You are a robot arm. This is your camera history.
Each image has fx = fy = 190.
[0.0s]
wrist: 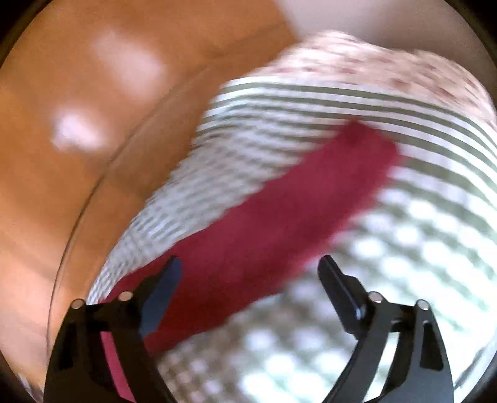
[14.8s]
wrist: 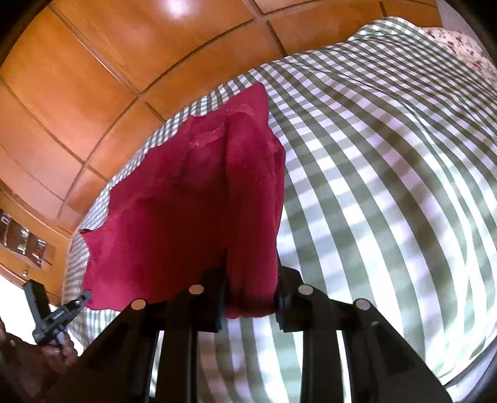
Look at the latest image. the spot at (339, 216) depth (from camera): 141 millimetres
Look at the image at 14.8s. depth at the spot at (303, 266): 137 millimetres
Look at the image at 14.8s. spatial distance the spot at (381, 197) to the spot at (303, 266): 86 millimetres
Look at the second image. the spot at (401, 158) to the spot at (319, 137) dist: 94 millimetres
